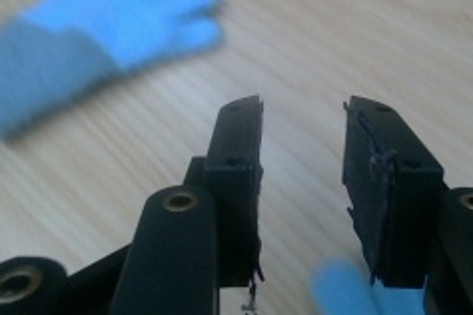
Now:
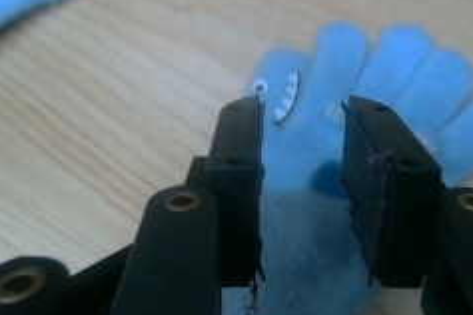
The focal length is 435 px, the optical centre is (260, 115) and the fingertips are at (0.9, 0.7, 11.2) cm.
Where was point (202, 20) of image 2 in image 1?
[315, 105]
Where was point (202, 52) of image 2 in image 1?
[313, 137]
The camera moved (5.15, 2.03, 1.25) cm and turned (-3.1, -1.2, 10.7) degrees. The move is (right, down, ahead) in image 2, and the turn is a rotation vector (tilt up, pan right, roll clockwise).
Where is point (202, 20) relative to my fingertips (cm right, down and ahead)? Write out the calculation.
Same point in image 1: (315, 105)
Lens distortion: small
With the camera's turn undone = (315, 105) rotated by (3.1, 1.2, -10.7) degrees = (319, 71)
Disparity in x = 319 - 202 = 117 px
Pixels from centre = 319 - 260 = 59 px
Depth = (focal length * move right - pixels from centre * move ahead) / disparity = (435 * 5.15 - 59 * 1.25) / 117 = (2240.25 - 73.75) / 117 = 2166.5 / 117 = 18.5 cm
Right of the camera = (x - centre x) * depth / focal length = (202 - 260) * 18.5 / 435 = -2.5 cm
Down from the camera = (y - centre y) * depth / focal length = (20 - 115) * 18.5 / 435 = -4.0 cm
From the fingertips = (right, down, depth) - fingertips = (-2.5, -4.0, 18.5) - (0.9, 0.7, 11.2) = (-3.4, -4.7, 7.3) cm
Is that point where the fingertips would close? no
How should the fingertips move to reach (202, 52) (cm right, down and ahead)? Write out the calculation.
Same point in image 1: (313, 137)
Lens distortion: small
With the camera's turn undone = (313, 137) rotated by (3.1, 1.2, -10.7) degrees = (323, 103)
Disparity in x = 323 - 202 = 121 px
Pixels from centre = 323 - 260 = 63 px
Depth = (focal length * move right - pixels from centre * move ahead) / disparity = (435 * 5.15 - 63 * 1.25) / 121 = (2240.25 - 78.75) / 121 = 2161.5 / 121 = 17.9 cm
Right of the camera = (x - centre x) * depth / focal length = (202 - 260) * 17.9 / 435 = -2.4 cm
Down from the camera = (y - centre y) * depth / focal length = (52 - 115) * 17.9 / 435 = -2.6 cm
From the fingertips = (right, down, depth) - fingertips = (-2.4, -2.6, 17.9) - (0.9, 0.7, 11.2) = (-3.3, -3.3, 6.7) cm
Is that point where the fingertips would close? no
